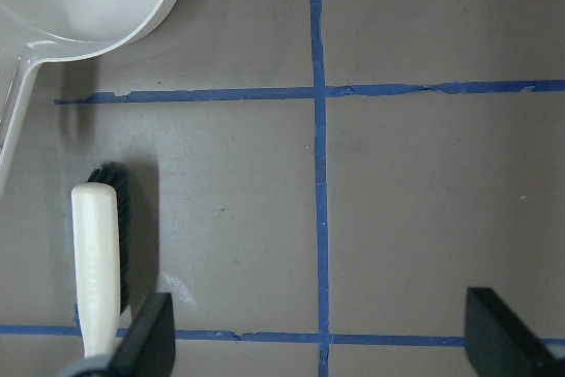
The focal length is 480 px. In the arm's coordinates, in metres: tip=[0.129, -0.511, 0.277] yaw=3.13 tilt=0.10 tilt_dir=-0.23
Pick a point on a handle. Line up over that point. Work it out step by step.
Handle: at (10, 89)
Spot straight below the gripper: (325, 164)
Gap right in the image ≈ -0.251 m
Gap up in the image ≈ 0.073 m
Image right, in the arm's axes = (cos(yaw), sin(yaw)) = (cos(3.13), sin(3.13)) = (-1.000, 0.012)
Image up, in the arm's axes = (-sin(yaw), cos(yaw)) = (-0.012, -1.000)
Move = gap right * image right + gap up * image up = -0.251 * (-1.000, 0.012) + 0.073 * (-0.012, -1.000) = (0.250, -0.076) m
Target = tip + move = (0.129, -0.511) + (0.250, -0.076) = (0.379, -0.587) m
Length of the move = sqrt(0.250^2 + (-0.076)^2) = 0.261 m
Lined up before moving (within 0.02 m)? 0.261 >= 0.02, so no
